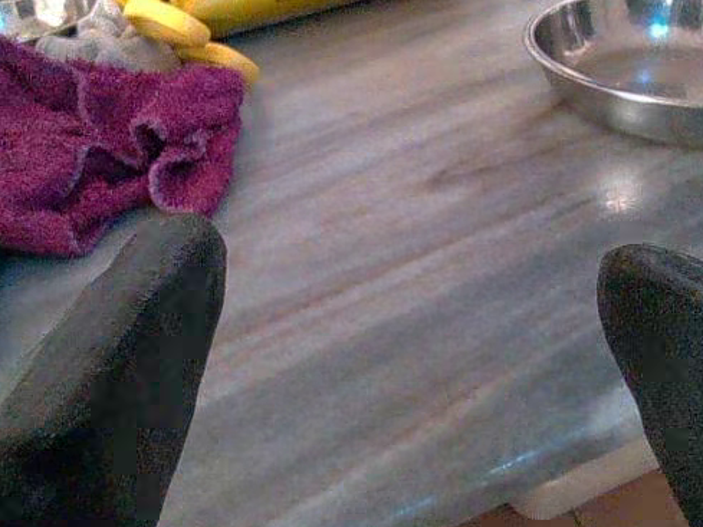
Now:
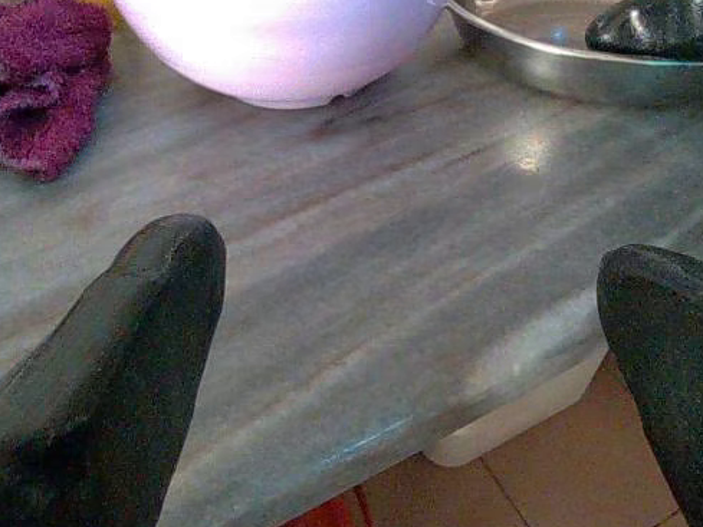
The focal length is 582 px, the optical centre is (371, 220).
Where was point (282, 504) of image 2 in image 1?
[425, 522]
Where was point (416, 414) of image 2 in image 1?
[545, 446]
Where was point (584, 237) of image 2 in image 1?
hidden
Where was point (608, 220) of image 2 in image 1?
out of view
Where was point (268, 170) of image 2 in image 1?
[390, 217]
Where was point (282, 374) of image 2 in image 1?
[418, 404]
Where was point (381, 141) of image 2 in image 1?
[494, 190]
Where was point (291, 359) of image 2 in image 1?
[425, 391]
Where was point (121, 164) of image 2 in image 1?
[259, 210]
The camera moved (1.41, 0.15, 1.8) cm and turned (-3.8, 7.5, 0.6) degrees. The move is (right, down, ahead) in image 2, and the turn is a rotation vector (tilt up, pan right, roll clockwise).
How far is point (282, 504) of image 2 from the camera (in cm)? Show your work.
Same point in image 1: (425, 522)
Lens distortion: small
With the camera's turn undone = (425, 522) rotated by (3.8, -7.5, -0.6) degrees = (351, 473)
Disparity in x = 351 − 282 = 69 px
Pixels from centre = 351 − 371 = -20 px
Depth = (focal length × move right − pixels from centre × move ahead) / disparity = (582 × 1.41 − (-20) × 1.8) / 69 = (820.62 − (-36)) / 69 = 856.62 / 69 = 12.4 cm
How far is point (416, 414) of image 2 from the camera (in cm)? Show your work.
Same point in image 1: (545, 446)
Lens distortion: small
With the camera's turn undone = (545, 446) rotated by (3.8, -7.5, -0.6) degrees = (464, 395)
Disparity in x = 464 − 416 = 48 px
Pixels from centre = 464 − 371 = 93 px
Depth = (focal length × move right − pixels from centre × move ahead) / disparity = (582 × 1.41 − 93 × 1.8) / 48 = (820.62 − 167.4) / 48 = 653.22 / 48 = 13.6 cm
